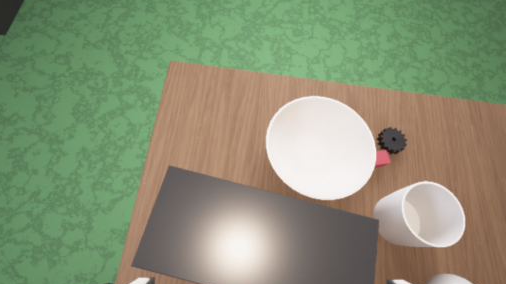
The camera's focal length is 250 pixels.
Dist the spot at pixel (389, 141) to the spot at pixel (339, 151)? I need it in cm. 8.8
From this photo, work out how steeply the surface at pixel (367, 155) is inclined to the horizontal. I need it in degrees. 57
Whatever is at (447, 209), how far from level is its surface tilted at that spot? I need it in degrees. 89
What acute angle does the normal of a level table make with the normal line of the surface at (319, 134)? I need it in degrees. 3
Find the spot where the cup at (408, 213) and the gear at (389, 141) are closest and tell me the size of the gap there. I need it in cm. 7.2
